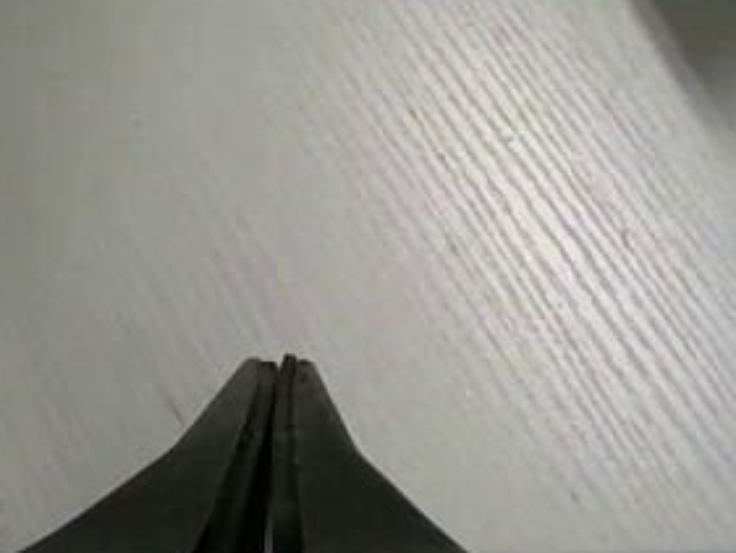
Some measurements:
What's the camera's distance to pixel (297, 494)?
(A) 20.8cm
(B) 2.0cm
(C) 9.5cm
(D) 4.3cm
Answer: C
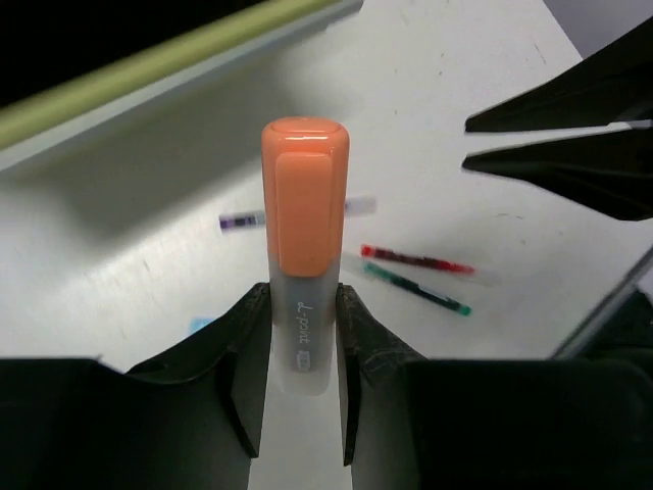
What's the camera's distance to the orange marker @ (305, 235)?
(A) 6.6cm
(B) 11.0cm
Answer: B
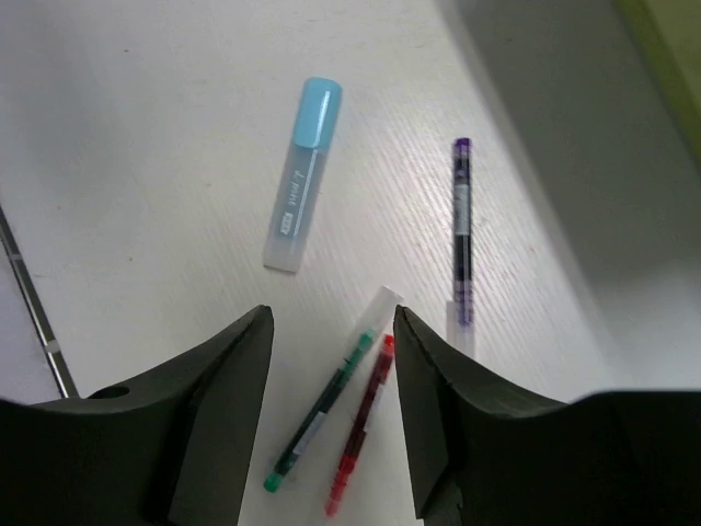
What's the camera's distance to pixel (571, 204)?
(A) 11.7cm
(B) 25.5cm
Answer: B
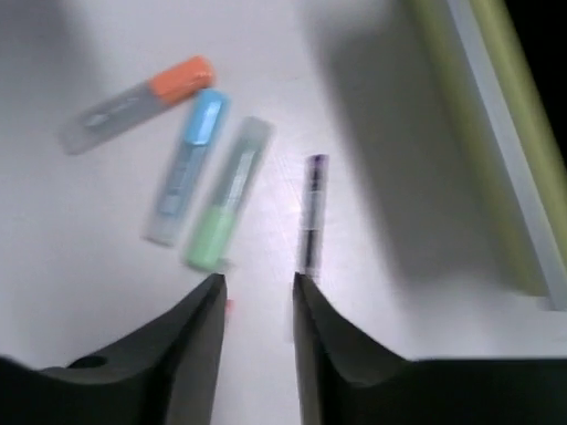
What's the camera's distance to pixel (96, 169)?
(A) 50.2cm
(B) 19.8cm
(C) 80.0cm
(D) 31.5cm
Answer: D
